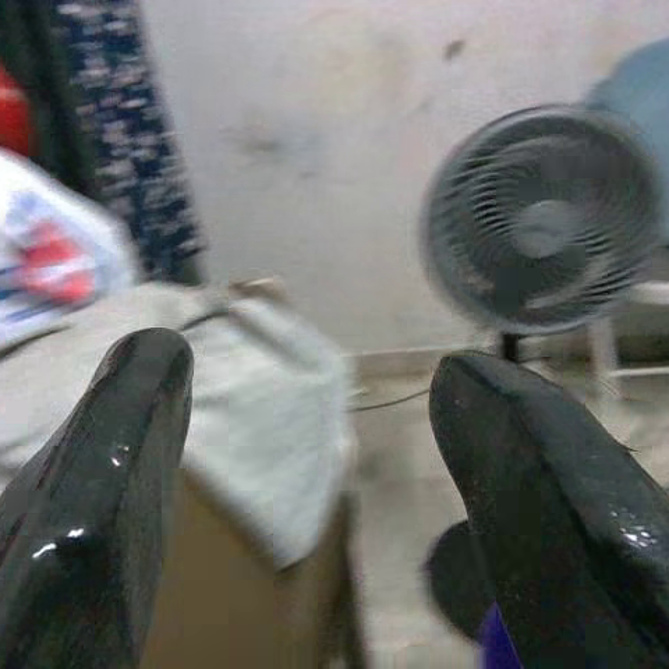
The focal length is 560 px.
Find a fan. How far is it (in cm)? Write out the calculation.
Position in the image: (541, 229)
Edge pixels: (492, 123), (595, 317)
Apparent span = √((595 − 492)² + (317 − 123)²) = 220 px
Actual span ≈ 25.9 cm
Depth = focal length × actual span / apparent span = 560 × 25.9 / 220 = 65.9 cm
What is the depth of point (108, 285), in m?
0.49
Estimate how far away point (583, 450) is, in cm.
6.5
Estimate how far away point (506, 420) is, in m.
0.07
